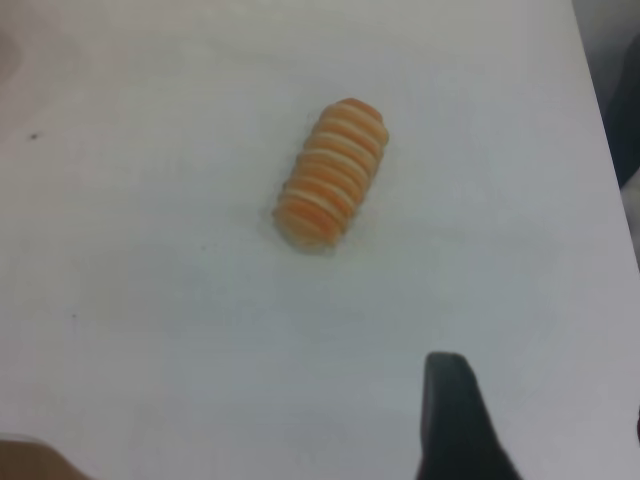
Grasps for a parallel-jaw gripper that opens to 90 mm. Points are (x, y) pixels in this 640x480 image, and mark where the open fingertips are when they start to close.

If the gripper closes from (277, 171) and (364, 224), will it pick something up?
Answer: Yes

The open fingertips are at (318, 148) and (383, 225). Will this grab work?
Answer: No

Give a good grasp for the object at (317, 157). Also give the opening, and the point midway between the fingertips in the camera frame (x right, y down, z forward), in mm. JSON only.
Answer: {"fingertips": [[285, 159], [379, 196]], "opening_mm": 84, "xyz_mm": [14, -56, 501]}

